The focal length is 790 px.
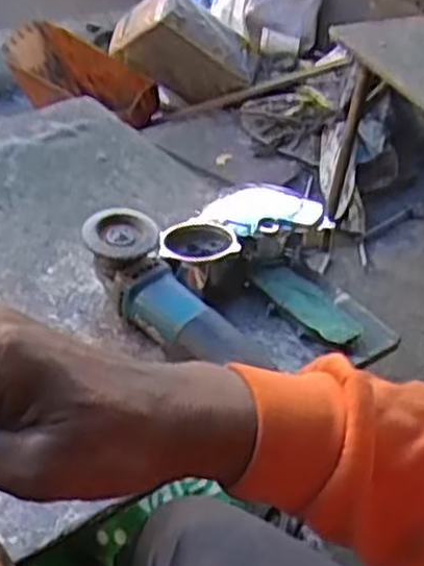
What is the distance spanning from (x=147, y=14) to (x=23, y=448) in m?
2.043

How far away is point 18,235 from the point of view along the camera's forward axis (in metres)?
1.000

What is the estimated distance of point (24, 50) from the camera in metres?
2.340

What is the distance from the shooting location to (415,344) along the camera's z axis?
1.577m

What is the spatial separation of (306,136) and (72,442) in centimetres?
179.1

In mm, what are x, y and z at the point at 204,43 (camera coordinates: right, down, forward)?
(-21, -632, 2126)

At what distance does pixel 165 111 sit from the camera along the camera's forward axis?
234.6 cm

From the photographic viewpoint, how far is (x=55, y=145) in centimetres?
119.8

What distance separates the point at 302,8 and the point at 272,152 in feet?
2.073

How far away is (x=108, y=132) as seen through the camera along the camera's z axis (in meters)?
1.256

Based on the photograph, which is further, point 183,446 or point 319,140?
point 319,140

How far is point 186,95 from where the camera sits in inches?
93.51

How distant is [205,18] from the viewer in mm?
2101

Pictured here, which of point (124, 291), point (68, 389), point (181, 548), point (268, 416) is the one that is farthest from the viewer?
point (124, 291)

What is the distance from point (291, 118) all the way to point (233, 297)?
3.822 ft

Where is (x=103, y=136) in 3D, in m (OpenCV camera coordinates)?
(-0.171, -0.230, 1.244)

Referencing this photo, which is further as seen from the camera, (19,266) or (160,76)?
(160,76)

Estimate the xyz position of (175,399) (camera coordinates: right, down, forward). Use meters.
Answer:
(-0.015, 0.047, 0.316)

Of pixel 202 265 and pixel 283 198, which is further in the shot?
pixel 283 198

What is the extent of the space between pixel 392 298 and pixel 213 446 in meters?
1.409

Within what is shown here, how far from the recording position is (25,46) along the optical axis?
233.4cm

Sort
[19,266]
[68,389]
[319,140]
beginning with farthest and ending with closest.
[319,140] > [19,266] > [68,389]

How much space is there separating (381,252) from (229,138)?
48.1 cm
